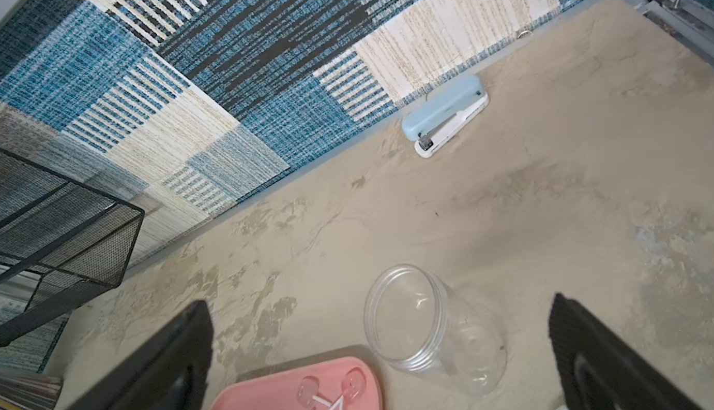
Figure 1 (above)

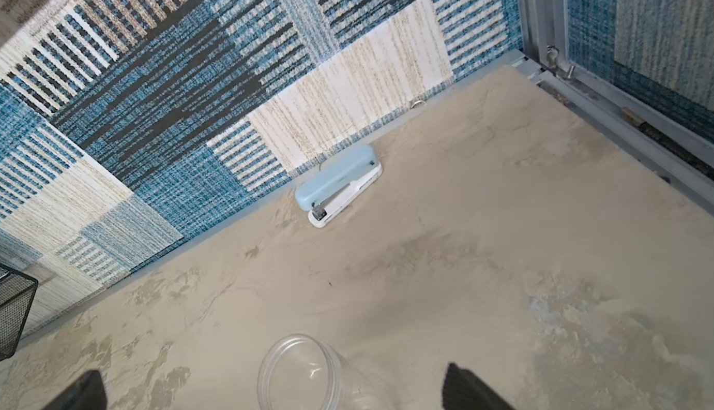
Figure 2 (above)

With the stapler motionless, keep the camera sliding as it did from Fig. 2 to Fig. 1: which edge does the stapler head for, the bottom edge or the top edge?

The top edge

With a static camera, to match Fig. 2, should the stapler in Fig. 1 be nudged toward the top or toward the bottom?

Toward the bottom

